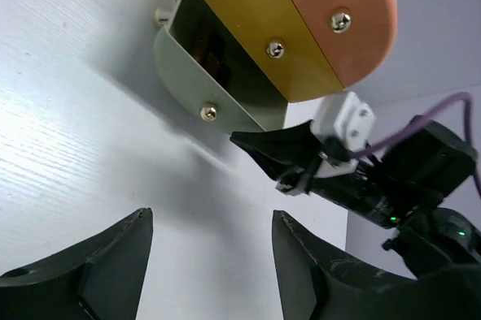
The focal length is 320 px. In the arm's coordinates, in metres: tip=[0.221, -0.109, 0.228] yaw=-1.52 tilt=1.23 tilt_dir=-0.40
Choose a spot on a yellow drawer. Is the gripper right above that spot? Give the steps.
Yellow drawer: pixel (258, 11)
Where the gripper would land: (32, 219)
Offset right in the picture: about 0.144 m
Offset up in the picture: about 0.212 m
Picture right, in the arm's axes = (cos(yaw), sin(yaw)) = (cos(-1.52), sin(-1.52)) = (0.051, -0.999)
Picture up, in the arm's axes = (-sin(yaw), cos(yaw)) = (0.999, 0.051)
Move = offset right * picture right + offset up * picture up = 0.144 * (0.051, -0.999) + 0.212 * (0.999, 0.051) = (0.219, -0.133) m
New position = tip + move = (0.221, -0.109) + (0.219, -0.133) = (0.440, -0.242) m
Distance to move = sqrt(0.219^2 + (-0.133)^2) = 0.256 m
Lined up (within 0.02 m)? 0.256 >= 0.02, so no
